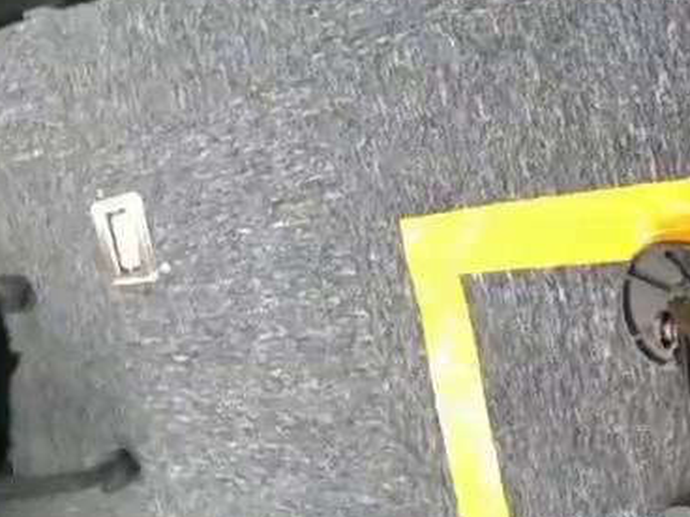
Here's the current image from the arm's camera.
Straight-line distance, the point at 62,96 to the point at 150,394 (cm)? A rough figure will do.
35 cm
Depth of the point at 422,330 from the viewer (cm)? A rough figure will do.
69 cm
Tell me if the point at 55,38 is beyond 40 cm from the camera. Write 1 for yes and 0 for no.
1
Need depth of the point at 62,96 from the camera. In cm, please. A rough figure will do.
94 cm
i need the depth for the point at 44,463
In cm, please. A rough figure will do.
111 cm
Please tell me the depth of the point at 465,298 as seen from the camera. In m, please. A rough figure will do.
0.66 m
